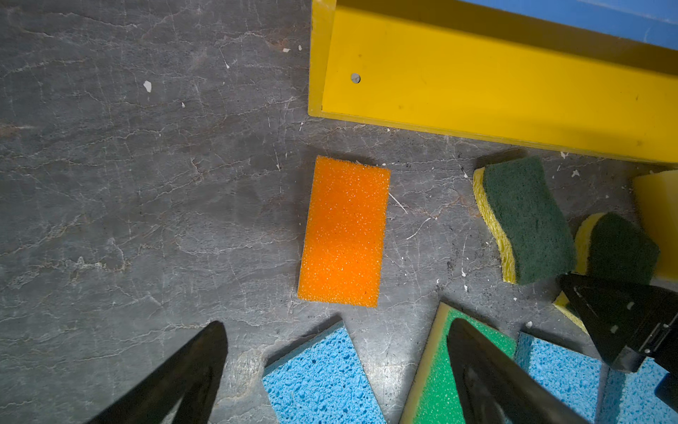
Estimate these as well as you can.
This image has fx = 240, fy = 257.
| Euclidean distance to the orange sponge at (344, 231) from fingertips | 11 centimeters |
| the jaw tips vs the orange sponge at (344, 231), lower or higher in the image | lower |
